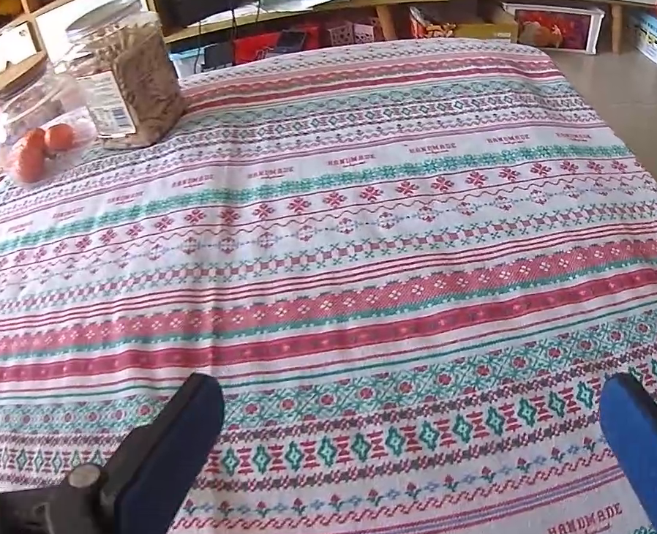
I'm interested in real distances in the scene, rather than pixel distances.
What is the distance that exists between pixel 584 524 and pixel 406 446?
9.9cm

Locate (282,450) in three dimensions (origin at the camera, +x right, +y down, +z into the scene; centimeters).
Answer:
(-2.7, 9.6, 22.2)

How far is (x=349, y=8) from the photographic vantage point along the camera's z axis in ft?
3.71

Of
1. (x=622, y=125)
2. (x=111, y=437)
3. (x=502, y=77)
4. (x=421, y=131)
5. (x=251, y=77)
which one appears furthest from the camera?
(x=622, y=125)

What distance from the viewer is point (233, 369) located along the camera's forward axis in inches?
10.23

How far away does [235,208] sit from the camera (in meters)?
0.35

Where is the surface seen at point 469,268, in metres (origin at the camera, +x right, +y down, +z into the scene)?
(0.091, 0.001, 0.281)

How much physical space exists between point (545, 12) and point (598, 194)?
1104mm

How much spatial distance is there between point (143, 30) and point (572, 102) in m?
0.46

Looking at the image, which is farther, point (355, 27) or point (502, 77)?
point (355, 27)

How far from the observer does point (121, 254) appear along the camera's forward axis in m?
0.34

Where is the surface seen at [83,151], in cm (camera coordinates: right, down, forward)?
(-29.5, -13.0, 46.2)

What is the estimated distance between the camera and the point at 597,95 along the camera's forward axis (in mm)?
968

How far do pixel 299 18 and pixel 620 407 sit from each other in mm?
1287

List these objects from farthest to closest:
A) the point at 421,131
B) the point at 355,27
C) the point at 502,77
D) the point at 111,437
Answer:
the point at 355,27
the point at 502,77
the point at 421,131
the point at 111,437

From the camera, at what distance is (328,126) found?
41.1cm

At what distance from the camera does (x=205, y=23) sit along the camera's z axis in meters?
1.04

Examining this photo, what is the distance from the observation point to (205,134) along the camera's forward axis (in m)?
0.42

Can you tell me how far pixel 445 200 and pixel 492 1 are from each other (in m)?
1.17

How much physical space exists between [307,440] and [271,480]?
2.9 cm

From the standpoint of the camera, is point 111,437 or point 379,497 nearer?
point 379,497

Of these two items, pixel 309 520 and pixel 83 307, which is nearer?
pixel 309 520

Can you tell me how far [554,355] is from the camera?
22.7cm
